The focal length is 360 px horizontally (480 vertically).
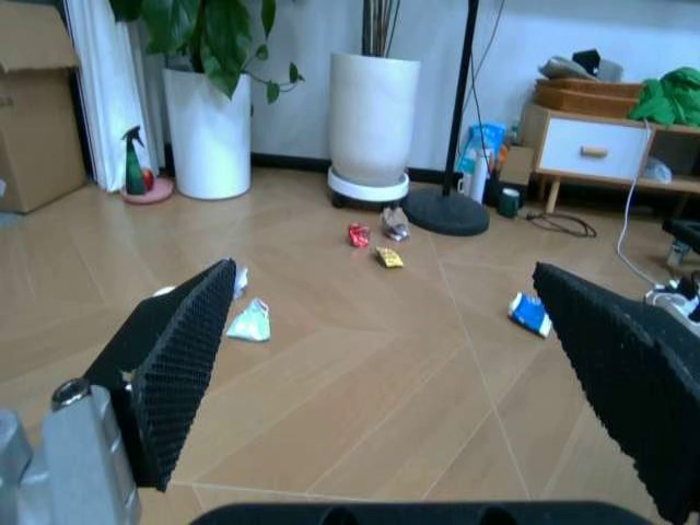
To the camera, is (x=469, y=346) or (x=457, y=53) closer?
(x=469, y=346)

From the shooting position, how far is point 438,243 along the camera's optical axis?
1.461 m

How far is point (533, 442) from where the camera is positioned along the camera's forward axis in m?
0.739

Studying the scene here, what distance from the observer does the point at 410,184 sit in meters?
2.070

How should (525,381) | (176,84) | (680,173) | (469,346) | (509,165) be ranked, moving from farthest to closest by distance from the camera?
(680,173)
(509,165)
(176,84)
(469,346)
(525,381)

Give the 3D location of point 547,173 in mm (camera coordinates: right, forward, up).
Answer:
(999, 1757, 346)

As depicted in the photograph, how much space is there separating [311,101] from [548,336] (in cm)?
151.8

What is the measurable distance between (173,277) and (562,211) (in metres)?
1.894

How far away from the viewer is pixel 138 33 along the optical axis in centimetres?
149.0

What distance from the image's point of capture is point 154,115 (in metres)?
1.746

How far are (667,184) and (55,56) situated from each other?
2726 millimetres

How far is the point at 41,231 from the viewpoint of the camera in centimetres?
124.9

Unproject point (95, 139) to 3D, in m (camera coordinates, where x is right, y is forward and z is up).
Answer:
(-1.106, 1.528, 0.414)

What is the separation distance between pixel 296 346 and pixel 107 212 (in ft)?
3.395

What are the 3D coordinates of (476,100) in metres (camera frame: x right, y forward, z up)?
(0.709, 1.941, 0.684)

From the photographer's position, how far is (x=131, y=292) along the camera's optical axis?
3.331ft

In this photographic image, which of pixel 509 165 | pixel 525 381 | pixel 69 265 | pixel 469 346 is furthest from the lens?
pixel 509 165

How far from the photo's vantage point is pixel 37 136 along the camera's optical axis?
1.356 m

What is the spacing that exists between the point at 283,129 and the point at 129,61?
2.605 ft

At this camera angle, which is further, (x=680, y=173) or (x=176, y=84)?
(x=680, y=173)

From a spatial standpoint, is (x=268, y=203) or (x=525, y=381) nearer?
(x=525, y=381)

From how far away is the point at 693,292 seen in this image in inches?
45.61

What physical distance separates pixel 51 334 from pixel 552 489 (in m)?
1.148
